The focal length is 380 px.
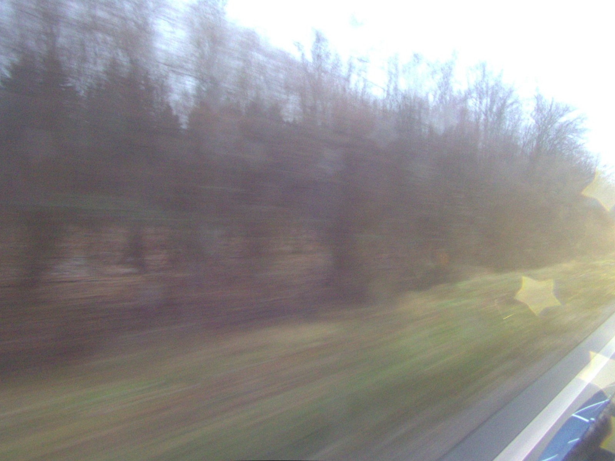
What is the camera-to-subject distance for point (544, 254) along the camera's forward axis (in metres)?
19.2

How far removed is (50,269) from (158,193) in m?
2.05

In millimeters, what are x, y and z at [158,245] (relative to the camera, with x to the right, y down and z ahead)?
(-2525, 245, 6287)

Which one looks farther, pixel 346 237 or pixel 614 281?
pixel 614 281

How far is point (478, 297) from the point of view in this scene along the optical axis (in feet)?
29.9

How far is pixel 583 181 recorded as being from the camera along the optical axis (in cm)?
2976

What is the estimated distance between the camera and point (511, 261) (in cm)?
1678

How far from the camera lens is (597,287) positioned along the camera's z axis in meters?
10.5

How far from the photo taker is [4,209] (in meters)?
4.70

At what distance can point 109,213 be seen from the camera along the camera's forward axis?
16.5 ft

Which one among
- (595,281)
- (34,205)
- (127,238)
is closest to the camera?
(34,205)

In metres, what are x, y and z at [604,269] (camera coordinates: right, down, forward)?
(10.99, 1.40, 15.13)

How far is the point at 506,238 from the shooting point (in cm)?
1636

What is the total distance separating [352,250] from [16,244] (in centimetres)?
821

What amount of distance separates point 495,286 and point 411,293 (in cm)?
227

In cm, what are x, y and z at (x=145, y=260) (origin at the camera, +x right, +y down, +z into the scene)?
(-266, 47, 608)

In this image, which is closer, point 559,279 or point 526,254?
point 559,279

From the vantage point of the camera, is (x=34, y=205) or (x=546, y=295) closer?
(x=34, y=205)

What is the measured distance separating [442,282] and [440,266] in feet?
4.31

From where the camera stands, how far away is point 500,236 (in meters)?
16.2

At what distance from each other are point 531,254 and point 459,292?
1183cm

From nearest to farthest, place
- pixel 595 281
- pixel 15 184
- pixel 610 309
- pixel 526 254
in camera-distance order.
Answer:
pixel 610 309, pixel 15 184, pixel 595 281, pixel 526 254

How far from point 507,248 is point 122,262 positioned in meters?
16.4
